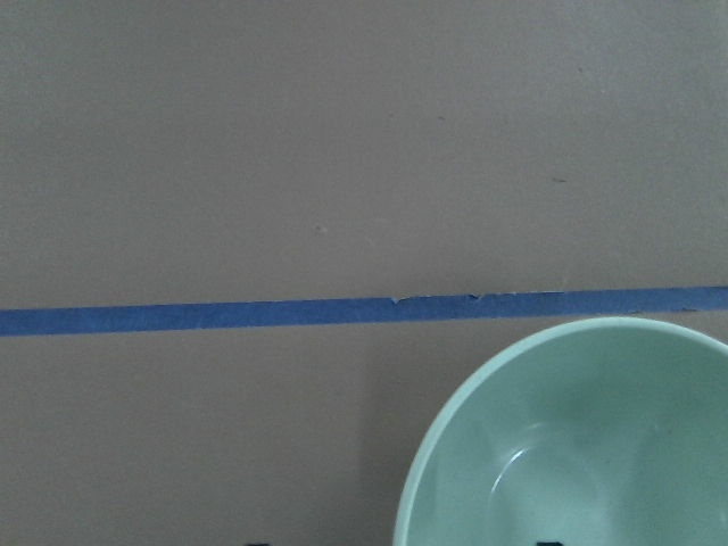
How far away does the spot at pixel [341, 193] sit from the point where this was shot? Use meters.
0.212 m

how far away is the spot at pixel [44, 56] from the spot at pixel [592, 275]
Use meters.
0.240 m

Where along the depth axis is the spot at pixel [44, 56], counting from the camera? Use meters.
0.215 m

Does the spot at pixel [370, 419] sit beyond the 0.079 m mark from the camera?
Yes

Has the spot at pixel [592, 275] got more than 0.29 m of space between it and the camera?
No

